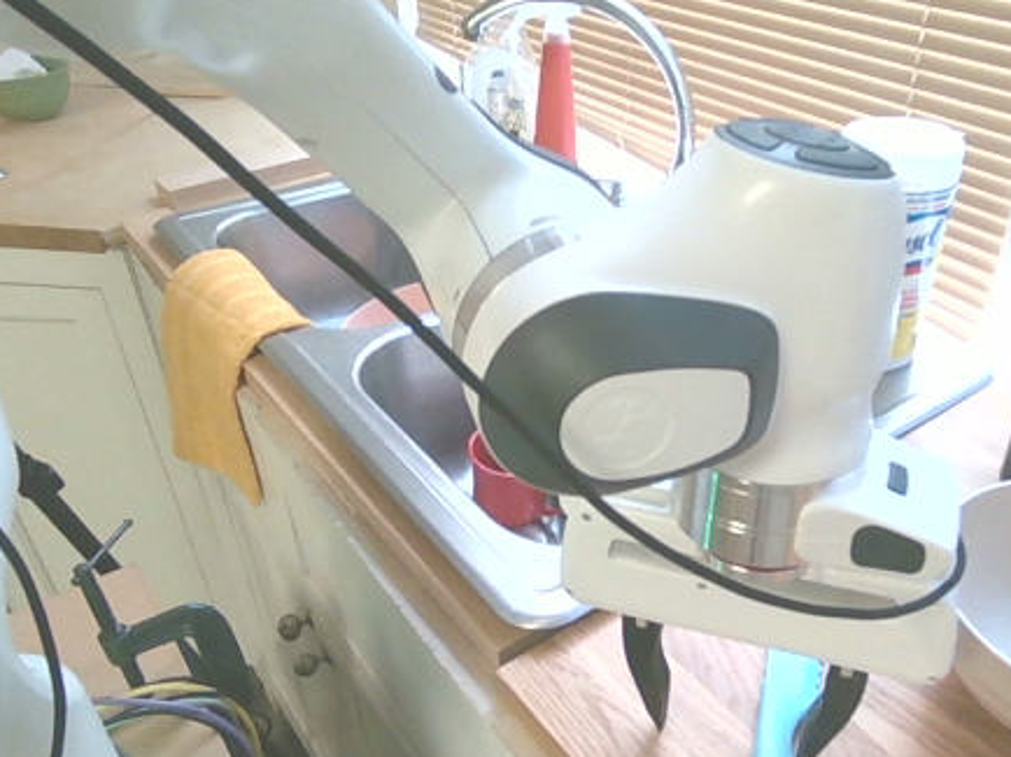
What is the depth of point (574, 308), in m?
0.306
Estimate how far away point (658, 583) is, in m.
0.463
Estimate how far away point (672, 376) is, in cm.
31.2
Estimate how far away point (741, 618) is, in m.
0.456
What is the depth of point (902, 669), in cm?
43.9
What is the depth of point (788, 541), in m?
0.392
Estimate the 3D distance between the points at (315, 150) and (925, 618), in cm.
32.8
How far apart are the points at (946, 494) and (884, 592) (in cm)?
5.3
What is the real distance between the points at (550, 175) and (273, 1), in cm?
13.3
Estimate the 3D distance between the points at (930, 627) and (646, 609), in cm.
13.8
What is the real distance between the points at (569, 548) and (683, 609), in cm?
6.5
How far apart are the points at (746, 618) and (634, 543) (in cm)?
6.6
